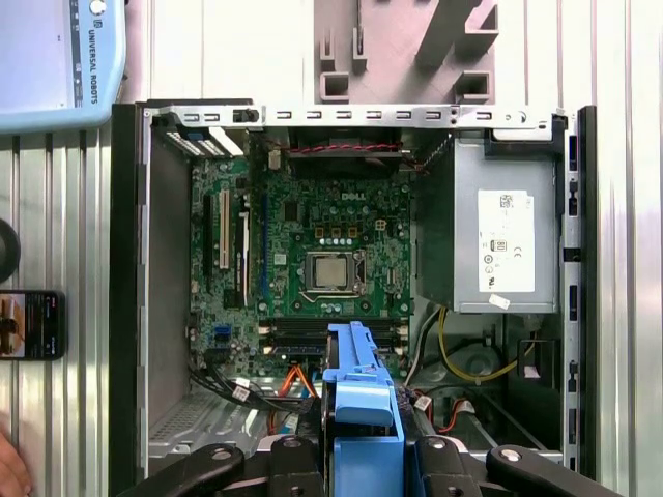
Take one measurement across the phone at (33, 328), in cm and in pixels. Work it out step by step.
True size ≈ 7.7 cm
Endpoints: (33, 291), (33, 359)
Apparent size = 359 − 291 = 68 px
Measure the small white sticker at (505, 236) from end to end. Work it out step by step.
True size ≈ 7.8 cm
Endpoints: (505, 190), (507, 292)
Apparent size = √((507 − 505)² + (292 − 190)²) = 102 px
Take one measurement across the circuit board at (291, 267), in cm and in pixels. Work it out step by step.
True size ≈ 24.1 cm
Endpoints: (191, 266), (409, 270)
Apparent size = √((409 − 191)² + (270 − 266)²) = 218 px
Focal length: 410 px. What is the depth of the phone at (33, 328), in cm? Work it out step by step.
Distance from the camera = focal length × true size / apparent size = 410 × 7.7 / 68 = 46.4 cm
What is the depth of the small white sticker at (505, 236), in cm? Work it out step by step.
Distance from the camera = focal length × true size / apparent size = 410 × 7.8 / 102 = 31.4 cm
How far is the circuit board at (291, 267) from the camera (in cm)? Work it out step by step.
Distance from the camera = focal length × true size / apparent size = 410 × 24.1 / 218 = 45.3 cm
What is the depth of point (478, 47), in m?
0.450
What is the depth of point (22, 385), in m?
0.471
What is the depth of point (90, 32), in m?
0.435
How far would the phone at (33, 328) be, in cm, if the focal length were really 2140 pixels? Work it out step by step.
Distance from the camera = focal length × true size / apparent size = 2140 × 7.7 / 68 = 242.3 cm
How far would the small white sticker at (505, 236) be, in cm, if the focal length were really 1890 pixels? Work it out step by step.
Distance from the camera = focal length × true size / apparent size = 1890 × 7.8 / 102 = 144.5 cm
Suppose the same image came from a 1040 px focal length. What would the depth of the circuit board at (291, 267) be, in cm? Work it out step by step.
Distance from the camera = focal length × true size / apparent size = 1040 × 24.1 / 218 = 115.0 cm
